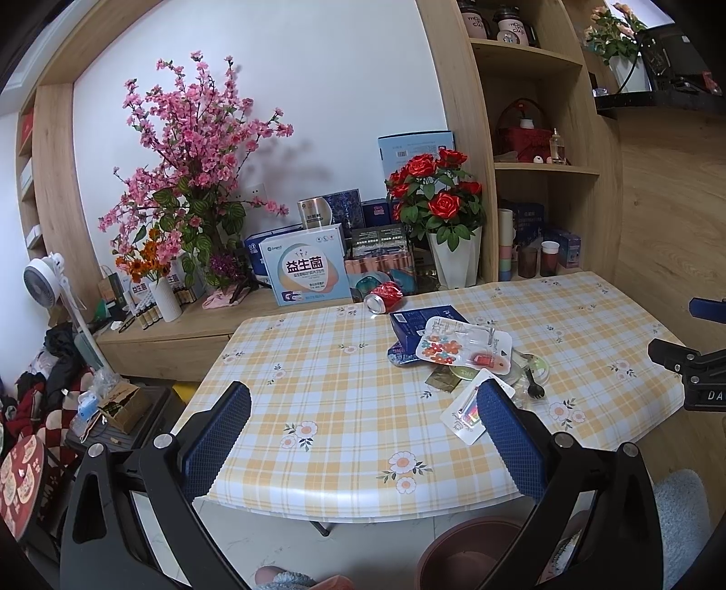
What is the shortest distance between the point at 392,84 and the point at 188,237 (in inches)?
39.29

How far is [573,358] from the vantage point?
0.429 metres

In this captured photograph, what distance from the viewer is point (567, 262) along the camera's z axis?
803mm

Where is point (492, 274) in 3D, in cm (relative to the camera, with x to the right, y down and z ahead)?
(38.8, -7.9, 76.0)

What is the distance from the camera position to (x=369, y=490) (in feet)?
1.027

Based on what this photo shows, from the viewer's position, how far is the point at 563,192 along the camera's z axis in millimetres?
799

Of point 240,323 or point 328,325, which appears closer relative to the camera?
point 328,325

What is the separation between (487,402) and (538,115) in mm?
1154

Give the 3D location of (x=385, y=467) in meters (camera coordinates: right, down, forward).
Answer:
(0.035, 0.233, 0.343)

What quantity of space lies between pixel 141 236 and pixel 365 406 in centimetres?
96.4

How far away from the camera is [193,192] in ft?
2.747

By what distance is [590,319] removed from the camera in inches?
20.29

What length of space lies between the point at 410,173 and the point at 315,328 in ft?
1.536

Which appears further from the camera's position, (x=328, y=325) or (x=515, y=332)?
(x=328, y=325)

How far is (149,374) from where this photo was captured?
106.2cm

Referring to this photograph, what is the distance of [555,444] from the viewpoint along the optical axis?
63mm

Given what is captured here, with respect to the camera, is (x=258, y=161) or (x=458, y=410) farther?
(x=258, y=161)
